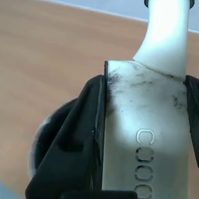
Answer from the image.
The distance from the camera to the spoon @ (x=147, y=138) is 11.3 cm.
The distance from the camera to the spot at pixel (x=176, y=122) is 11.4 cm.
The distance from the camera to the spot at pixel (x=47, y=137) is 27.7 cm.
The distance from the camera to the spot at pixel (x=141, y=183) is 11.2 cm.
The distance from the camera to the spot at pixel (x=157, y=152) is 11.1 cm.
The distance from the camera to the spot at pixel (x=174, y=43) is 12.1 cm.
